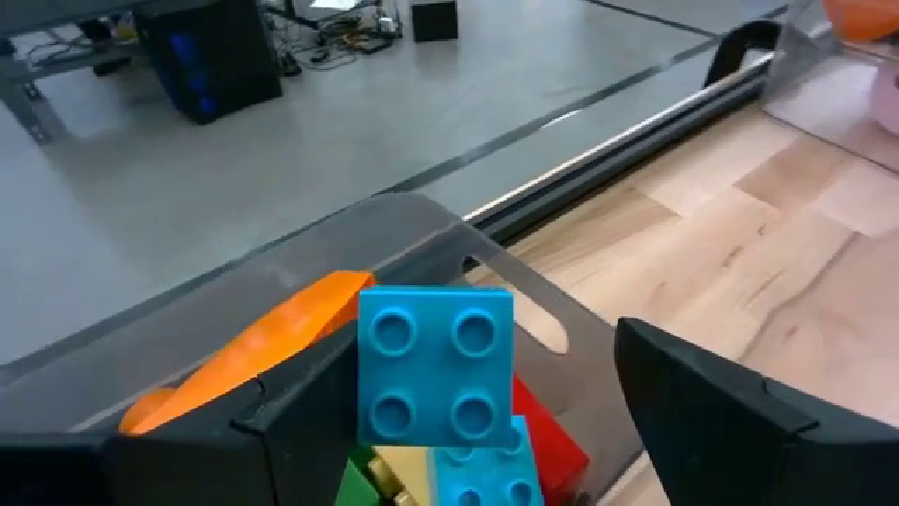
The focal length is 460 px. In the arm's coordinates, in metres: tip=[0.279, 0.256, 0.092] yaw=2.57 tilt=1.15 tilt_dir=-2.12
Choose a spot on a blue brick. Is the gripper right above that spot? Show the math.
Blue brick: pixel (437, 361)
Where the gripper would land: (495, 337)
Gap right in the picture ≈ -0.013 m
Gap up in the picture ≈ -0.014 m
Picture right, in the arm's axes = (cos(yaw), sin(yaw)) = (cos(2.57), sin(2.57)) = (-0.841, 0.541)
Picture up, in the arm's axes = (-sin(yaw), cos(yaw)) = (-0.541, -0.841)
Move = gap right × picture right + gap up × picture up = -0.013 × (-0.841, 0.541) + (-0.014) × (-0.541, -0.841) = (0.019, 0.005) m
New position = tip + move = (0.279, 0.256) + (0.019, 0.005) = (0.298, 0.261) m
Distance to move = √(0.019² + 0.005²) = 0.01965 m
Lined up (within 0.02 m)? 0.01965 < 0.02, so yes
